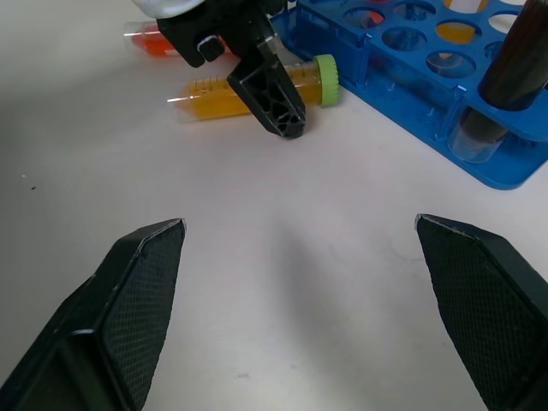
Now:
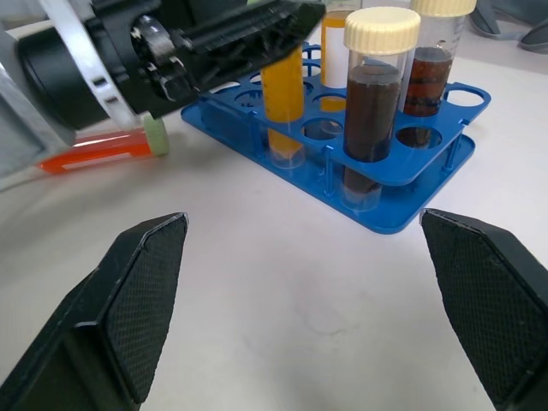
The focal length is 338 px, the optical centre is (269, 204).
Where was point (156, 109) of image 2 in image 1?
moved
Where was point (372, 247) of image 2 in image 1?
[481, 201]
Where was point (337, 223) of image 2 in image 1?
[444, 170]
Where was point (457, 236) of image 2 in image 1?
on the gripper
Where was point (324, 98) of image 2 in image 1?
[450, 24]
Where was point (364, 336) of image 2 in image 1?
hidden
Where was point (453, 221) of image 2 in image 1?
on the gripper
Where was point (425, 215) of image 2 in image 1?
on the gripper
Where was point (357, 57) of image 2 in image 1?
out of view
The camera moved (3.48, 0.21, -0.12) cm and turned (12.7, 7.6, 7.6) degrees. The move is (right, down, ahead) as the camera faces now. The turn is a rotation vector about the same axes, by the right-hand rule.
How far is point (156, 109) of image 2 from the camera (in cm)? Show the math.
In image 1: it moved, so can't triangulate
Depth by eye ≈ 16.9 cm
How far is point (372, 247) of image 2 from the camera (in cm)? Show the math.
In image 1: (481, 201)
Lens distortion: small
With the camera's turn undone = (481, 201) rotated by (-12.7, -7.6, -7.6) degrees = (428, 251)
Parallax in x = 428 − 372 = 56 px
Pixels from centre = 428 − 269 = 159 px
Depth = (focal length × move right − pixels from centre × move ahead) ÷ parallax = (338 × 3.48 − 159 × (-0.12)) ÷ 56 = (1176.24 − (-19.08)) ÷ 56 = 1195.32 ÷ 56 = 21.3 cm
